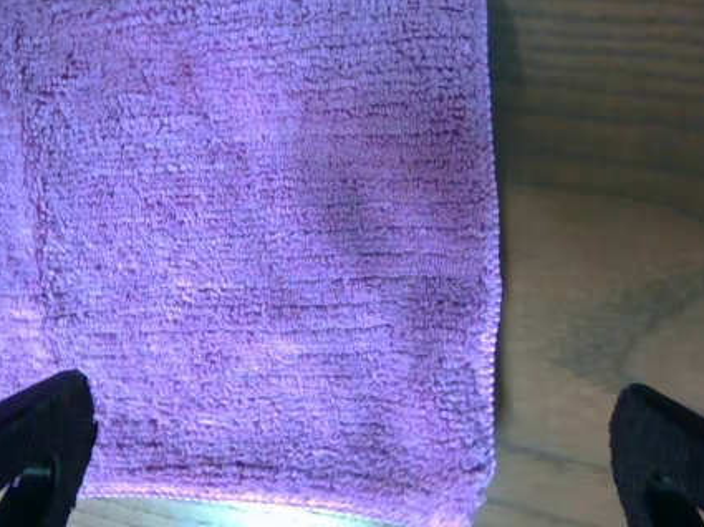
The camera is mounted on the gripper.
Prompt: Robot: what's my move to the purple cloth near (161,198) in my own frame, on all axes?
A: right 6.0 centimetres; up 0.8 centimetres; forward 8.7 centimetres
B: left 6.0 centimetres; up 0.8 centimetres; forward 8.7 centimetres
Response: B

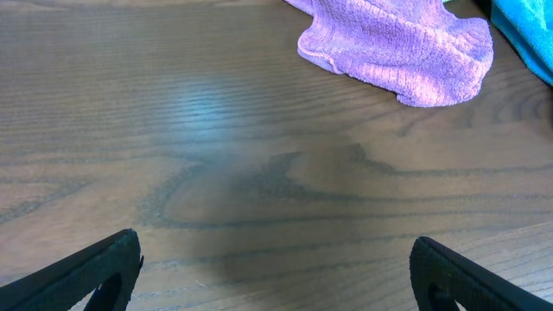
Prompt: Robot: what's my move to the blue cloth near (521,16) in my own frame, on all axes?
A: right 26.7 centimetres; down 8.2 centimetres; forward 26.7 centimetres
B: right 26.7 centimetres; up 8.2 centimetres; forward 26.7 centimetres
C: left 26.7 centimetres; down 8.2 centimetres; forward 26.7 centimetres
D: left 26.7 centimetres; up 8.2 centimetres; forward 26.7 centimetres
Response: B

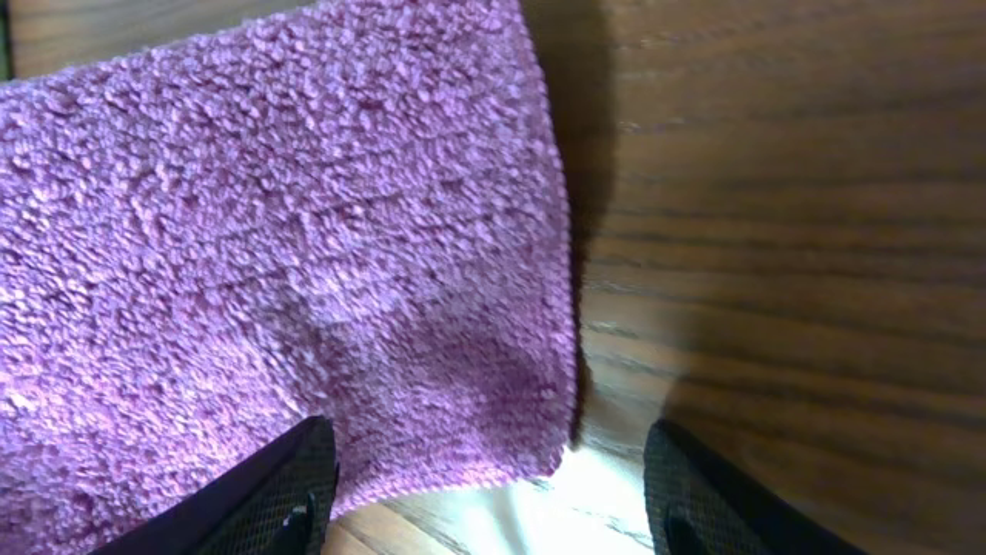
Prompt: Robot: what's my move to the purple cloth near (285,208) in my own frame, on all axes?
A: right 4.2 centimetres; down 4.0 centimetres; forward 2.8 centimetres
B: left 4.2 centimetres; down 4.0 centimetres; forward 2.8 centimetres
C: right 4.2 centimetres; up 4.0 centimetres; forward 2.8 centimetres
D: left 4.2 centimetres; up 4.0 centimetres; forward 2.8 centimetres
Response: D

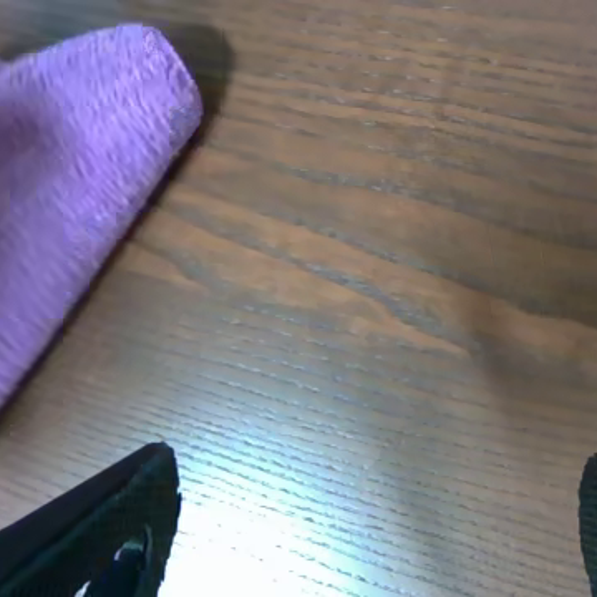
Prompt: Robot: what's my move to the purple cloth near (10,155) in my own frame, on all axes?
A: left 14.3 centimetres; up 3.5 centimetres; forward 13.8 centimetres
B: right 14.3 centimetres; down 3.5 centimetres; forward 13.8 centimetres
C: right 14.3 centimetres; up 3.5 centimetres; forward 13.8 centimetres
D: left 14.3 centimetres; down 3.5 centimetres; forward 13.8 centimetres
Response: A

